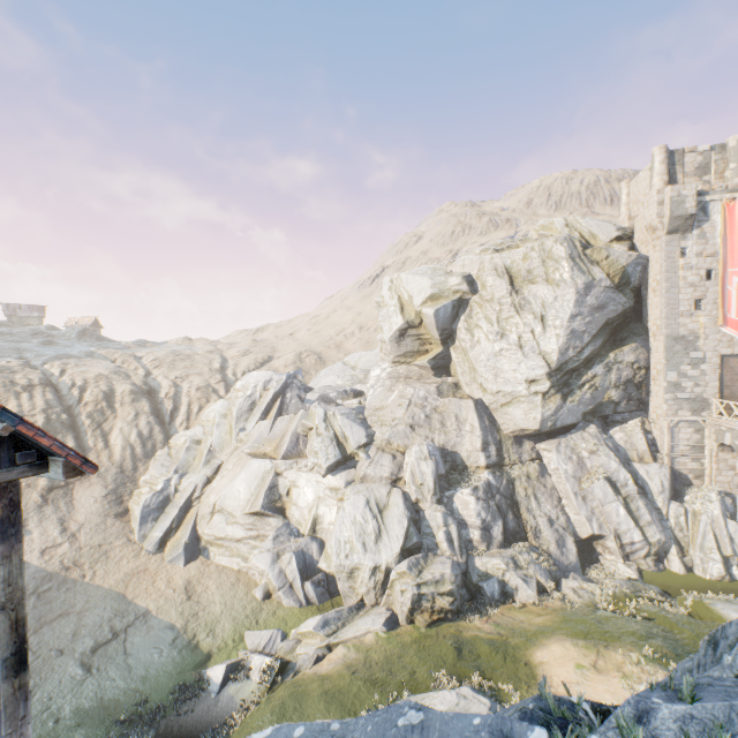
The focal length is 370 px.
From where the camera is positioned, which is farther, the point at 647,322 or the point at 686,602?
the point at 647,322

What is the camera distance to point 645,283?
26.4 meters

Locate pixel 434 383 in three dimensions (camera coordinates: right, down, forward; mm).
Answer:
(5311, 1175, 30078)

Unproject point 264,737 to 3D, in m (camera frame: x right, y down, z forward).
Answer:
(-1.17, 4.12, 4.12)

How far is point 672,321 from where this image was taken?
23906 millimetres

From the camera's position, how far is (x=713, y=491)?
22.5 metres

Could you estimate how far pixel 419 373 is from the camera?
104 ft

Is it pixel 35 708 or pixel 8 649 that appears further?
pixel 35 708

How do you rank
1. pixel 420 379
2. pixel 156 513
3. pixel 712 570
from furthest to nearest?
pixel 420 379 > pixel 156 513 > pixel 712 570

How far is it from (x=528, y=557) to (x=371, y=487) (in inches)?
391

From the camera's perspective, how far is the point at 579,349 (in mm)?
25047

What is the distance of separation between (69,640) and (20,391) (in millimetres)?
25619

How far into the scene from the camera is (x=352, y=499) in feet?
77.4

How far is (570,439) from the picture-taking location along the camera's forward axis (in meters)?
25.2

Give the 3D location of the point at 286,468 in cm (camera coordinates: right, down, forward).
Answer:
(-595, 720, 2664)

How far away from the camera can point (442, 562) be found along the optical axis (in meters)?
19.2

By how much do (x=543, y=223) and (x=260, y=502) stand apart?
1239 inches

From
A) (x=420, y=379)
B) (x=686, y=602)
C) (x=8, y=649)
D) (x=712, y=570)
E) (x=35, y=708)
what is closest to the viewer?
(x=8, y=649)

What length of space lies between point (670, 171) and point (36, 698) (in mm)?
47934

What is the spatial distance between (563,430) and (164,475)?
30124mm

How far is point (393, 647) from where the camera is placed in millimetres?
16344

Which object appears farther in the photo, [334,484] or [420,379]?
[420,379]

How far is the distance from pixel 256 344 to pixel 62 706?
5233 cm
